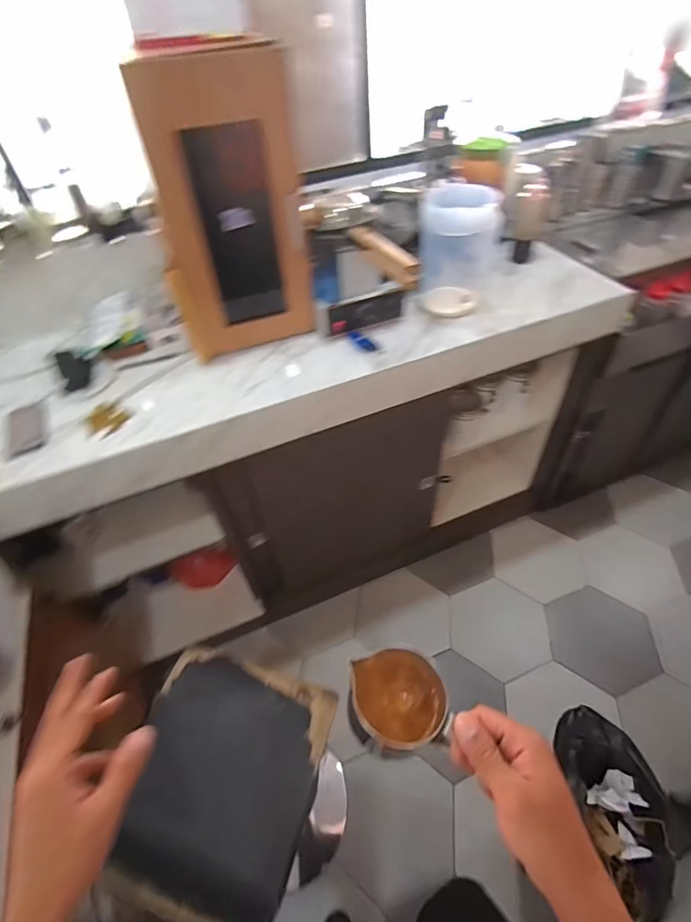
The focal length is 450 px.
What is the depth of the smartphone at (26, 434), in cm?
96.6
